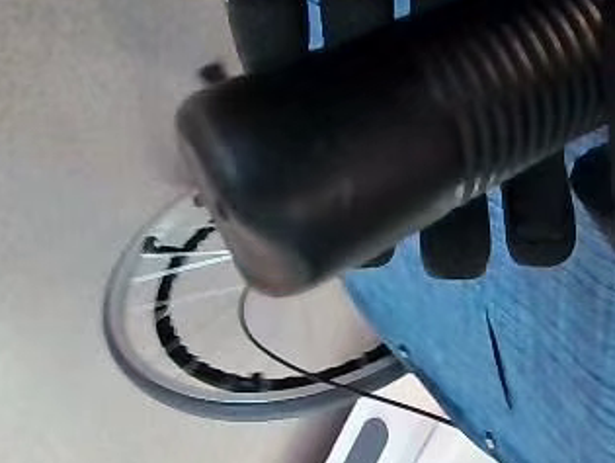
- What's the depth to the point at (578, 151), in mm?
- 96 millimetres
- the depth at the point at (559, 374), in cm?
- 25.5 centimetres
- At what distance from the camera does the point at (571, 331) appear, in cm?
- 23.0 centimetres
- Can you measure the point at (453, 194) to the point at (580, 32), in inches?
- 1.0 inches
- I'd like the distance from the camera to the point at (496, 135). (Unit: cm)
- 7.1 centimetres
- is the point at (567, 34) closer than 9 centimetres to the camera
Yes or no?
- Yes
